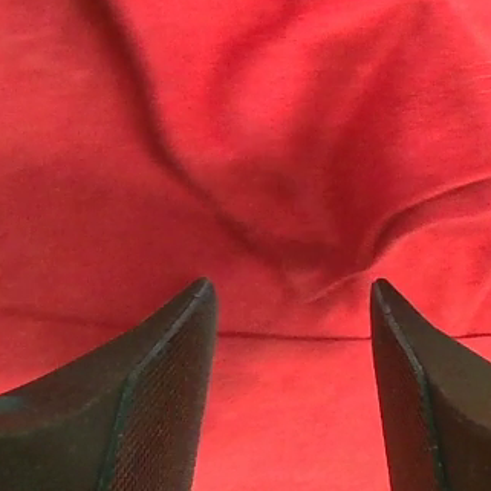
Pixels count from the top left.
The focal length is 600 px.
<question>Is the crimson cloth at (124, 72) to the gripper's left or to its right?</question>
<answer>left</answer>
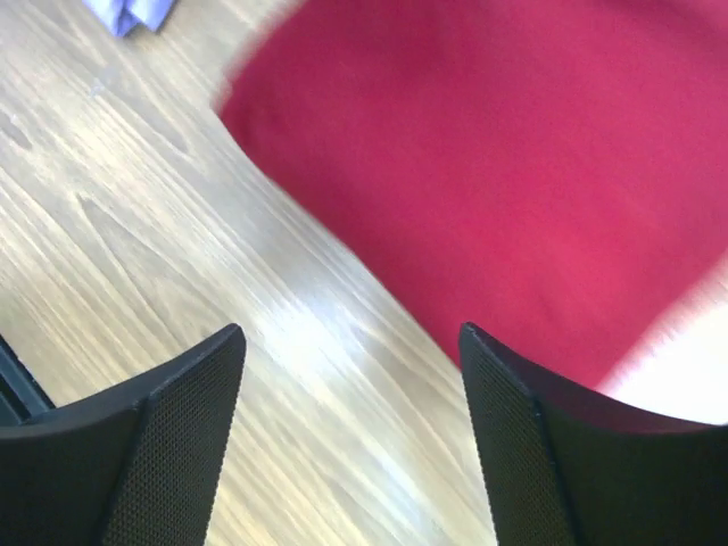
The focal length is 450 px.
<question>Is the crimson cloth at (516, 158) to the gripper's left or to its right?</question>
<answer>right</answer>
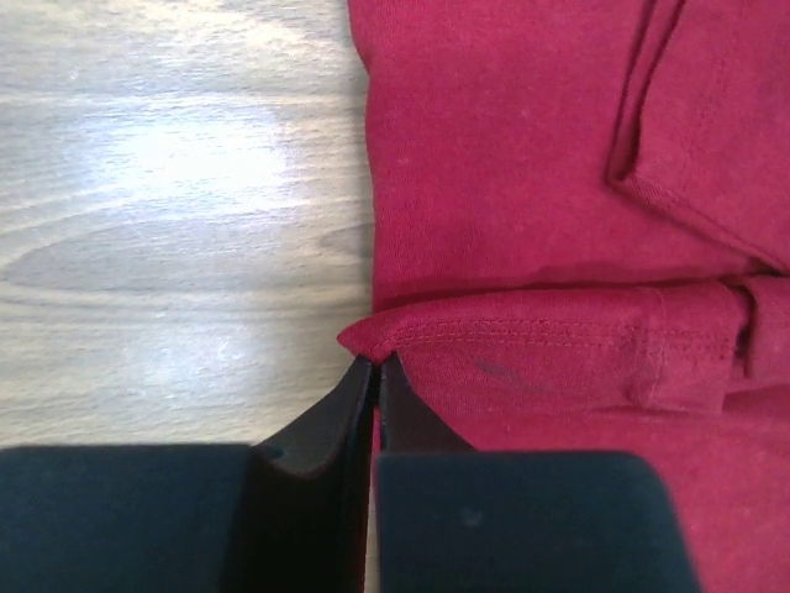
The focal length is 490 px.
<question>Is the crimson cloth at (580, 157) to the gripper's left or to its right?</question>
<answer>right</answer>
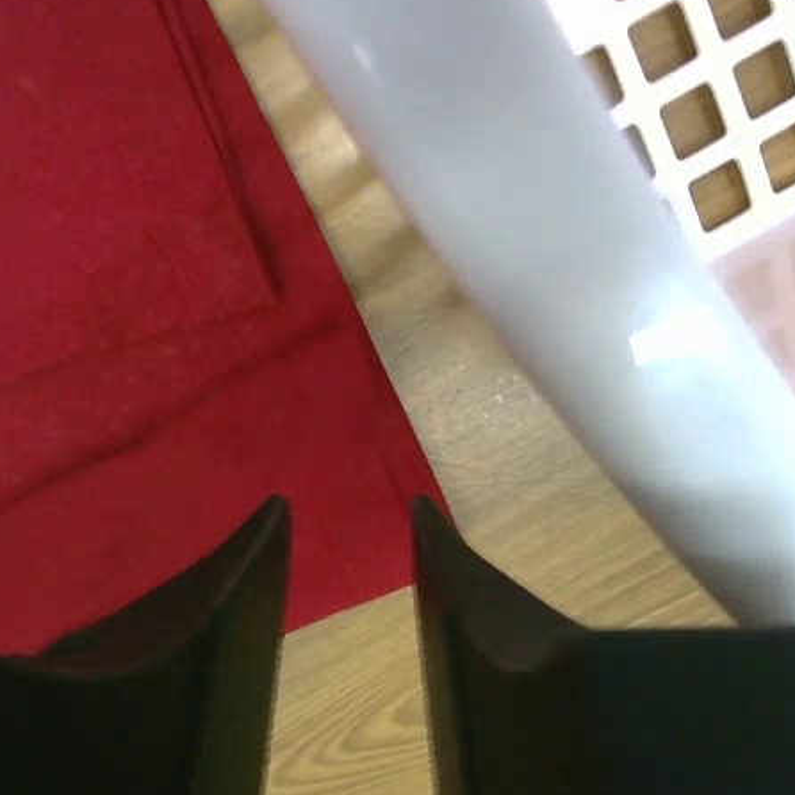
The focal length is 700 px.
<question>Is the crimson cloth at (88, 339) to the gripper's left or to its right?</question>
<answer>left</answer>
